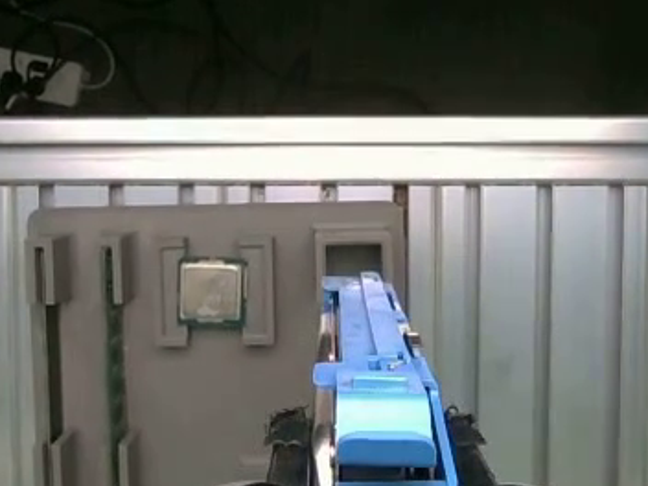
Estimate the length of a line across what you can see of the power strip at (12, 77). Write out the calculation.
Actual size ≈ 9.3 cm
Edges: (4, 103), (21, 50)
Size in the image = √((21 − 4)² + (103 − 50)²) = 56 px
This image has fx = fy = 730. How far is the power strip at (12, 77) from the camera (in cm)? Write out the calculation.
Depth = focal length × actual size / size in the image = 730 × 9.3 / 56 = 121.2 cm
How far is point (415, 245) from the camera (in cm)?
40.6
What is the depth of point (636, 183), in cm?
40.2
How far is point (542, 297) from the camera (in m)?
0.41
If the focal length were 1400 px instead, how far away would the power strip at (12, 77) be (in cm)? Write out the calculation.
Depth = focal length × actual size / size in the image = 1400 × 9.3 / 56 = 232.5 cm
